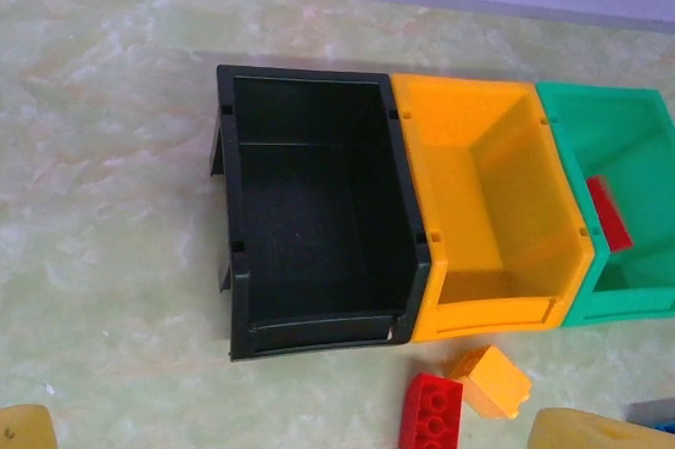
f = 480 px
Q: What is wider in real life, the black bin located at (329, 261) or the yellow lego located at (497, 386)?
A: The black bin
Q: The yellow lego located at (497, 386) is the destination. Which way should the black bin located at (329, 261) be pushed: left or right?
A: Right
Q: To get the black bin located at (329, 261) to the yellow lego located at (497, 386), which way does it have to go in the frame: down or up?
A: Down
